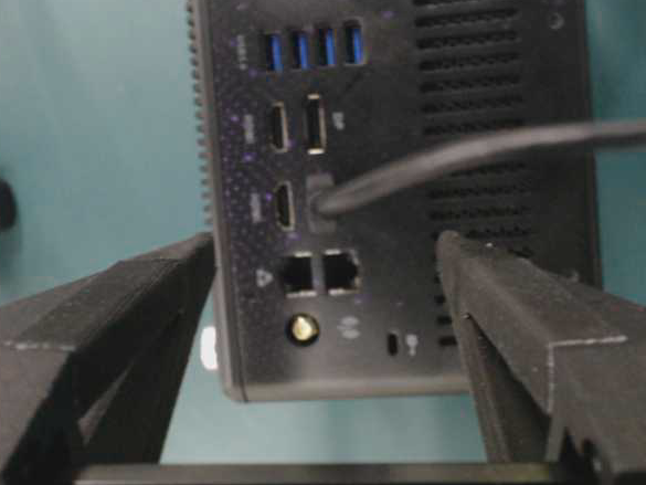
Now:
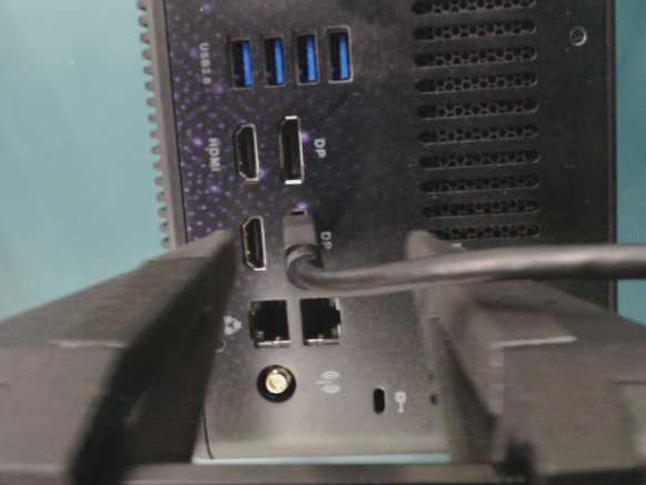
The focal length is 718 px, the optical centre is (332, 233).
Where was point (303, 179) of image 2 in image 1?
[324, 149]
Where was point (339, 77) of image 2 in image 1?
[353, 62]
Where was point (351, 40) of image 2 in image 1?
[363, 29]
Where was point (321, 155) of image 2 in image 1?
[340, 127]
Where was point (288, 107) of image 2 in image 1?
[311, 87]
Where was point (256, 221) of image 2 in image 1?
[284, 187]
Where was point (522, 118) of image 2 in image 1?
[510, 92]
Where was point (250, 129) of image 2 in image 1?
[279, 107]
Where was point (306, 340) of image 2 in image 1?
[328, 291]
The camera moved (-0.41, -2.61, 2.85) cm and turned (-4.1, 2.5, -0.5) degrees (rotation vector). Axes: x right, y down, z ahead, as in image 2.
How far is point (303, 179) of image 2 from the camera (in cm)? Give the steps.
In image 1: (324, 149)
Lens distortion: small
Without the rotation = (324, 149) rotated by (4.1, -2.5, 0.5) degrees = (293, 96)
Disparity in y = 96 - 179 = -83 px
Pixels from centre = 96 - 233 = -137 px
Depth = (focal length * move down - pixels from centre * move ahead) / disparity = (718 * (-2.61) - (-137) * 2.85) / (-83) = (-1873.98 - (-390.45)) / (-83) = -1483.53 / (-83) = 17.9 cm
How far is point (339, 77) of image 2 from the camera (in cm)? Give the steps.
In image 1: (353, 62)
Lens distortion: small
Without the rotation = (353, 62) rotated by (4.1, -2.5, 0.5) degrees = (324, 7)
Disparity in y = 7 - 77 = -70 px
Pixels from centre = 7 - 233 = -226 px
Depth = (focal length * move down - pixels from centre * move ahead) / disparity = (718 * (-2.61) - (-226) * 2.85) / (-70) = (-1873.98 - (-644.1)) / (-70) = -1229.88 / (-70) = 17.6 cm
